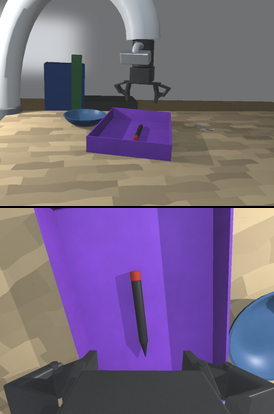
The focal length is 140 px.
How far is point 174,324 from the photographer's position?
186 mm

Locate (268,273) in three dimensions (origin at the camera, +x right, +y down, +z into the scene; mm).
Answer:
(152, -43, 167)

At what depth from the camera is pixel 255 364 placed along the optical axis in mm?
187

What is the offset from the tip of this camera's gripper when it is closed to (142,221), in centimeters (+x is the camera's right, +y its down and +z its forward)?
(0.3, -13.4, 4.3)

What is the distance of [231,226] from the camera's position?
12.5cm

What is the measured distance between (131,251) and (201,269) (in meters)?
0.082

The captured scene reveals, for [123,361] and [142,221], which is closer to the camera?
[142,221]

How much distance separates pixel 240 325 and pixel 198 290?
7.1 cm

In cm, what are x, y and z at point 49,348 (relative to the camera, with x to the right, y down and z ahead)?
(-12.6, 5.5, 20.8)

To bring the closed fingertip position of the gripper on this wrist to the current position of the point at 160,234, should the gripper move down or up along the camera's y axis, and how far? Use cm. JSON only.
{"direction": "up", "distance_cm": 12.1}

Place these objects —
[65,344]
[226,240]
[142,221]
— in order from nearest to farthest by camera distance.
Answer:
1. [226,240]
2. [142,221]
3. [65,344]

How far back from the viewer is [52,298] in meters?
0.186

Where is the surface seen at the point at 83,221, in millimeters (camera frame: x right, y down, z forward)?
(-58, -97, 156)

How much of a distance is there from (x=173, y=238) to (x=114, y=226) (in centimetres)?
6.5

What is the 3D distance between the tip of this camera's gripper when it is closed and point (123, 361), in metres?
0.103

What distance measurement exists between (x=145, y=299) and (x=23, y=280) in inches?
6.07

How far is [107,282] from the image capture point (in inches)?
6.84

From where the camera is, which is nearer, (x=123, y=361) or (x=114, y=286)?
(x=114, y=286)

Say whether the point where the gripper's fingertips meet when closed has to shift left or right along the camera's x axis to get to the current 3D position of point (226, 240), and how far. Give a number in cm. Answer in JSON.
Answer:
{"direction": "right", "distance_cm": 8.0}

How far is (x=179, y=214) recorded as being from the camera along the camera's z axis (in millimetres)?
151

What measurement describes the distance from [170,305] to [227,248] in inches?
3.16

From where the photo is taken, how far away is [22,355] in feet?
0.699

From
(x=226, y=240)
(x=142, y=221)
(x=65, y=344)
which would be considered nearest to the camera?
(x=226, y=240)

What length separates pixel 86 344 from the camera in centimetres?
18.9

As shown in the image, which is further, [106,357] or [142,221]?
[106,357]

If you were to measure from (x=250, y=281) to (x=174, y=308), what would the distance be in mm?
93

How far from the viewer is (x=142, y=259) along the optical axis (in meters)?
0.165
